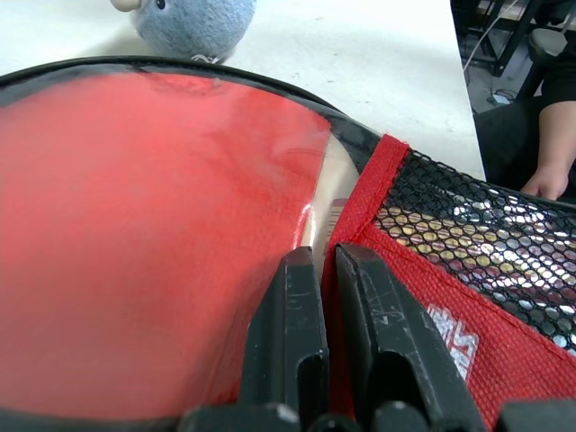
Question: What distance is pixel [181, 317] from the camera at?
Answer: 9.2 centimetres

Question: Can you see whether pixel [369, 88] or pixel [231, 158] is farther from the camera?
Answer: pixel [369, 88]

Question: So how far away from us is pixel [308, 193] in this picture?
Answer: 12.3 centimetres

Question: What depth would a depth sensor at the camera report for pixel [355, 188]?
Answer: 11.8 centimetres

